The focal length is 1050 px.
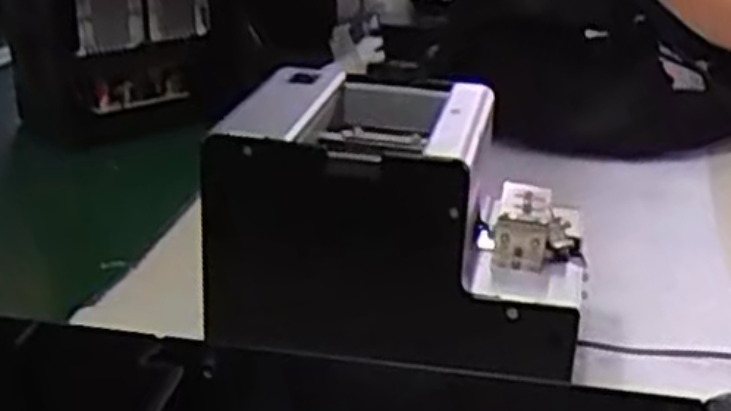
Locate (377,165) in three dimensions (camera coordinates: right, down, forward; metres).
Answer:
(0.006, -0.018, 0.464)

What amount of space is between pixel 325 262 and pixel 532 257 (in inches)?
4.18

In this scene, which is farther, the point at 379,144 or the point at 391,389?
the point at 379,144

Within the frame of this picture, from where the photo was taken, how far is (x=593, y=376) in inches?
22.28

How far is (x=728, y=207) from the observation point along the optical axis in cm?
80.4

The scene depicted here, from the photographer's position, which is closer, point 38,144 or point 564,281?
point 564,281

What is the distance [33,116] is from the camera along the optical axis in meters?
0.987

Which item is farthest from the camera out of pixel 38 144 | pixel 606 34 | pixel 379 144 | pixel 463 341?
pixel 38 144

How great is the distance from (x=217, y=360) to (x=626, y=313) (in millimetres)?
376

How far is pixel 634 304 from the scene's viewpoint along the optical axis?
0.639m

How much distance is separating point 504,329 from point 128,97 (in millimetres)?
662

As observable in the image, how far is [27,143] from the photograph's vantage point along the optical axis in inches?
39.55

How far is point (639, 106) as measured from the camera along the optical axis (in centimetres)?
91.2

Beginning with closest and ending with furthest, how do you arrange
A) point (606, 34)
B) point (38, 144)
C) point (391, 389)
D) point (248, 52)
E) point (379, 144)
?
1. point (391, 389)
2. point (379, 144)
3. point (606, 34)
4. point (38, 144)
5. point (248, 52)

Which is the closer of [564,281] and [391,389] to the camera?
[391,389]

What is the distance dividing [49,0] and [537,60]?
1.418ft

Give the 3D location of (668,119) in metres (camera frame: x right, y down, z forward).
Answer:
(0.269, -0.076, 0.929)

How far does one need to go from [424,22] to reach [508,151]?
0.801ft

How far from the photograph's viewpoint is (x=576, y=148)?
89.6 centimetres

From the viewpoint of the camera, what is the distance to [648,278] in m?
0.686

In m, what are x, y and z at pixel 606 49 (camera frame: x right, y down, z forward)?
(0.203, -0.131, 0.882)

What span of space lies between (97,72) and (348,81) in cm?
51.3

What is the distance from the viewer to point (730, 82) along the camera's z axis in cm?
96.1
